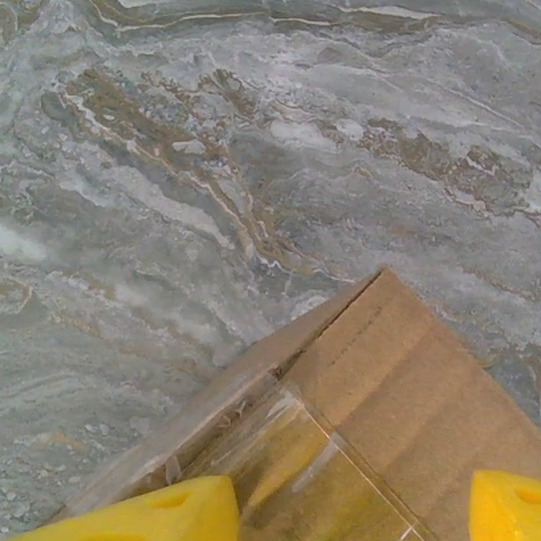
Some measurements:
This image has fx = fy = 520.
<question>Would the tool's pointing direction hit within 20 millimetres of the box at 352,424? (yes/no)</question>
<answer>Yes.</answer>
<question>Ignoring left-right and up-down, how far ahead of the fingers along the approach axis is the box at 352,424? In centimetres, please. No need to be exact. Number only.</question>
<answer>1</answer>
